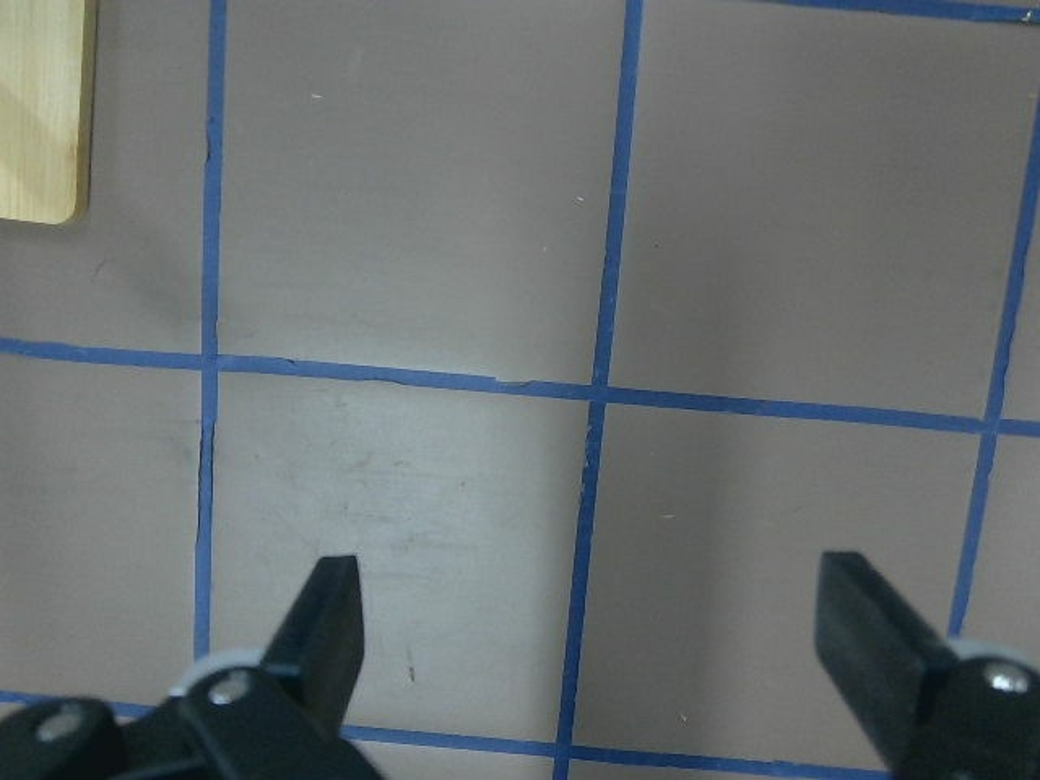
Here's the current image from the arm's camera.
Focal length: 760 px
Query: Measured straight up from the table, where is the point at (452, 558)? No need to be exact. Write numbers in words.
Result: Zero centimetres
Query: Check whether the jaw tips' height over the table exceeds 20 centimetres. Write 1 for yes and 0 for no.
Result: 1
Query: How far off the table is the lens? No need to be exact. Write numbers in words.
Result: Forty-six centimetres
